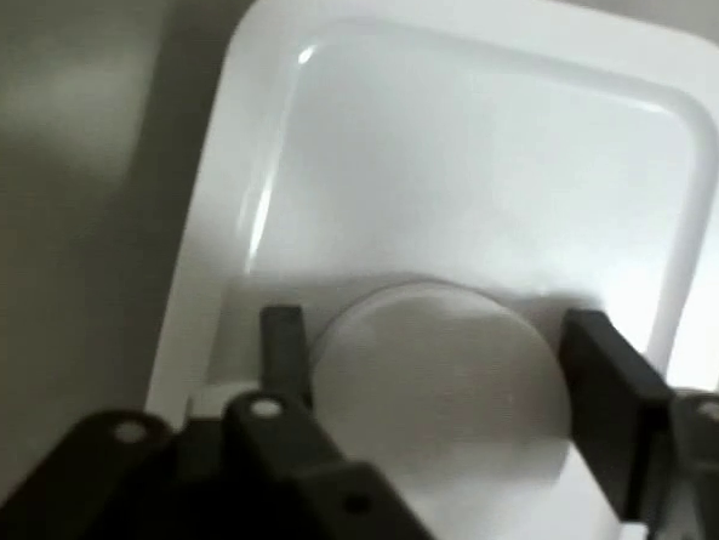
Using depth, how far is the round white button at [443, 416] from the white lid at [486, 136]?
2.2 inches
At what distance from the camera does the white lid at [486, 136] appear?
7.1 inches
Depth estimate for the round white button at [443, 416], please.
6.9 inches
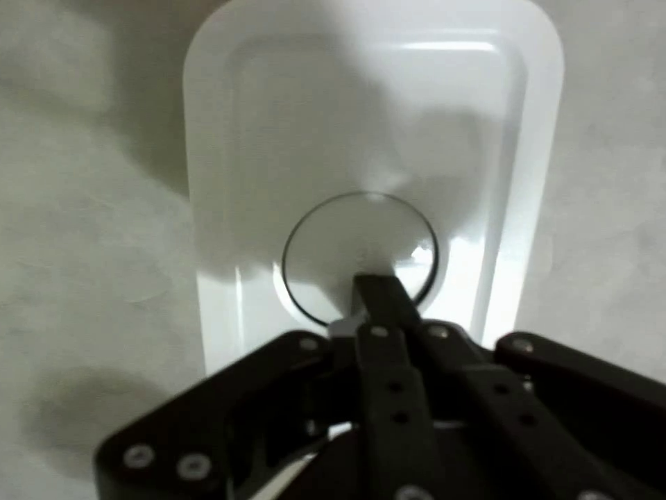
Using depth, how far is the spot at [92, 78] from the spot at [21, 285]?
6.0 inches
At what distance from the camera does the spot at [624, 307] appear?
15.1 inches
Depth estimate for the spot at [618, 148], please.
13.1 inches
